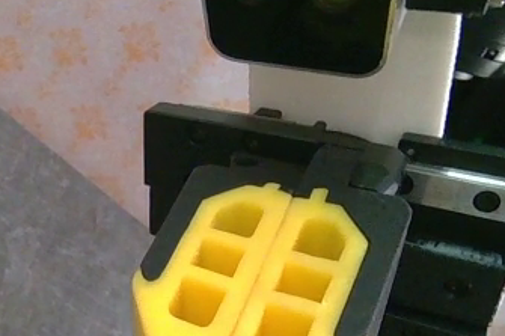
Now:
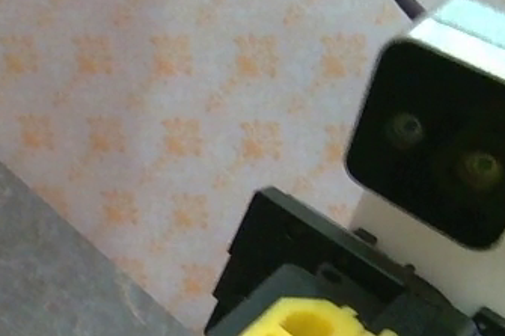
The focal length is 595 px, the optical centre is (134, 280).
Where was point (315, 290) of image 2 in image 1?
moved
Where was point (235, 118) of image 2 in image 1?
hidden
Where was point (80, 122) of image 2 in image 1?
[131, 110]
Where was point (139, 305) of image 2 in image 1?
hidden
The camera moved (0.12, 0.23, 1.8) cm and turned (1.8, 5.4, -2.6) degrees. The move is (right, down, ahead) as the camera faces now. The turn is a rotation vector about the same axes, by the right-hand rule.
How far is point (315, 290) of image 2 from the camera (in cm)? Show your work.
In image 1: it moved, so can't triangulate
Depth by eye ≈ 15.0 cm
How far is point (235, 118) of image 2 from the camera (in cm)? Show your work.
In image 1: hidden, so can't triangulate
Depth by eye ≈ 68.6 cm
